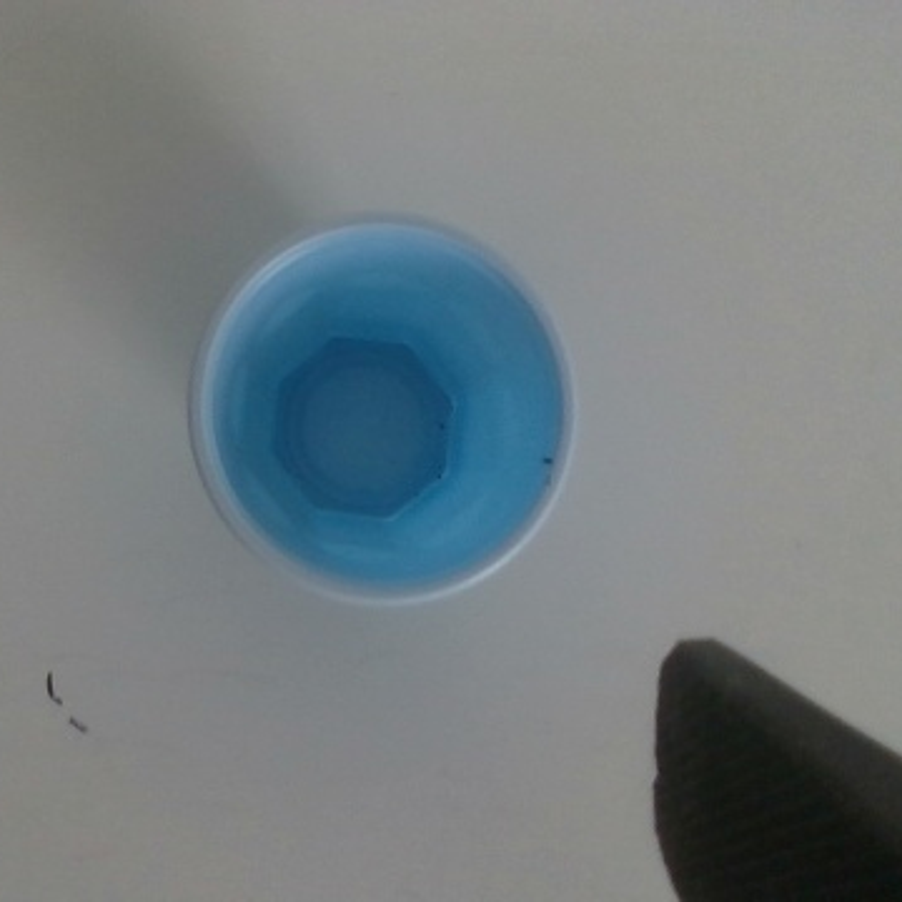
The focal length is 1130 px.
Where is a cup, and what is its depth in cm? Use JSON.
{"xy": [379, 397], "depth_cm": 28.3}
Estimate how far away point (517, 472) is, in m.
0.24
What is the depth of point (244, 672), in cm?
28.1
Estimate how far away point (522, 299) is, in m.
0.21
